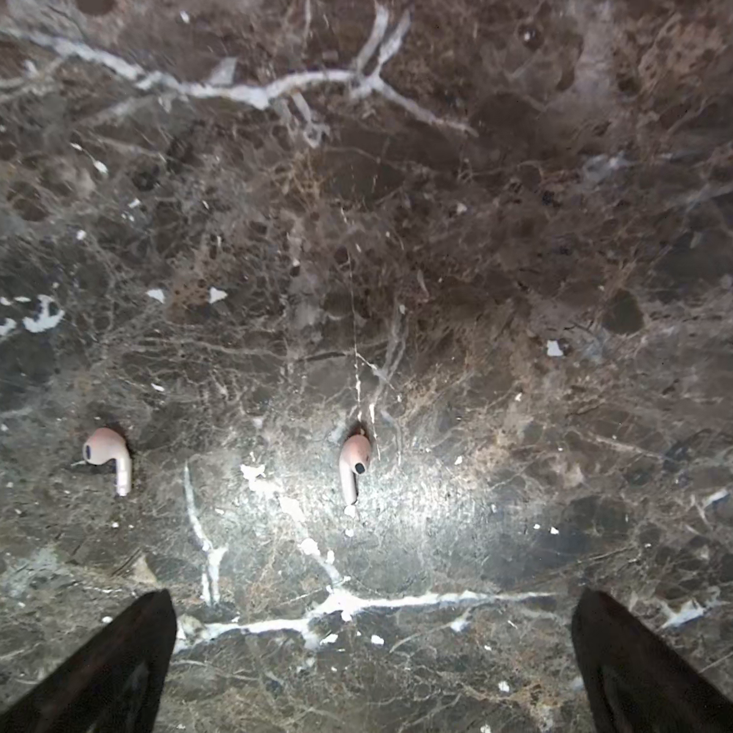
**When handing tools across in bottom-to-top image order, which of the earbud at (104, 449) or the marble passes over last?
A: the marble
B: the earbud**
A

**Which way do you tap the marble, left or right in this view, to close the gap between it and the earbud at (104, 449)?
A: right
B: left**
B

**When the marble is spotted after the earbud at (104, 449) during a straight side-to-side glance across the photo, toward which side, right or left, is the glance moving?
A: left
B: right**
B

